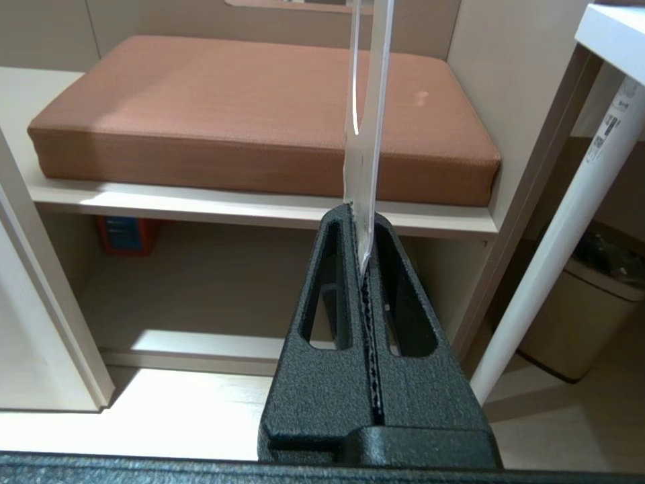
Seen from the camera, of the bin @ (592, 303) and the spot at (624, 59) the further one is the bin @ (592, 303).
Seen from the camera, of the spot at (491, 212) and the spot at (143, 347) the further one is the spot at (143, 347).
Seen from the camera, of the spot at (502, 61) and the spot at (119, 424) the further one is the spot at (119, 424).
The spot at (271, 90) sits 730 mm from the camera.
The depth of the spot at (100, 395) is 785 mm.
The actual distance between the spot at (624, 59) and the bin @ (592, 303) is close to 565 mm.
